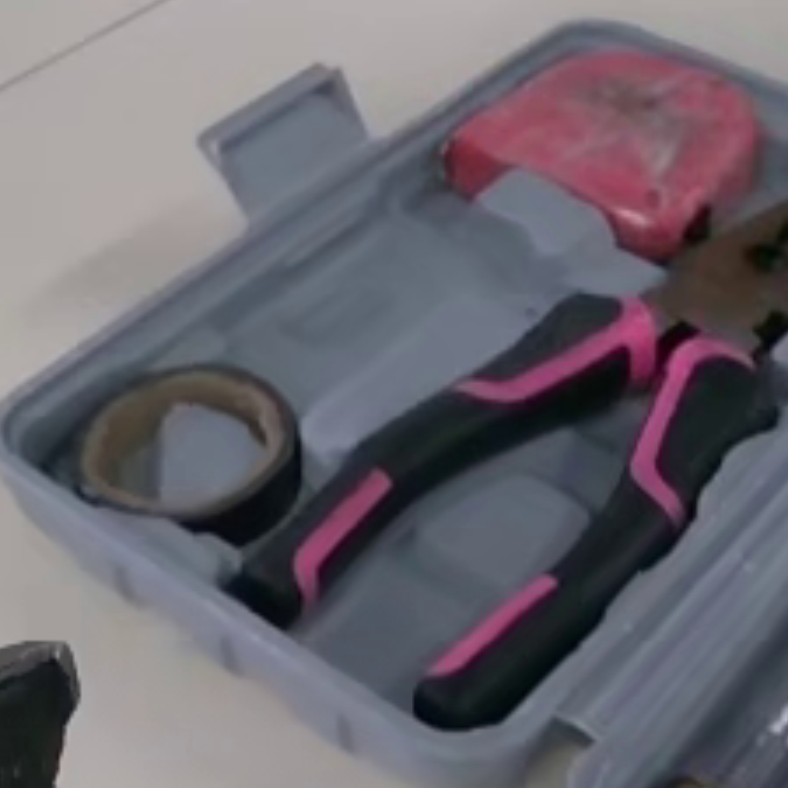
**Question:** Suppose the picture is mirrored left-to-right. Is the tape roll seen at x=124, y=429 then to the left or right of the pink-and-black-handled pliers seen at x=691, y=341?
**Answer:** right

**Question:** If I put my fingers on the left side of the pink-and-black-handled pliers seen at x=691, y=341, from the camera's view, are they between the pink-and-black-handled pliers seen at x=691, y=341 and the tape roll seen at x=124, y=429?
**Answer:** yes

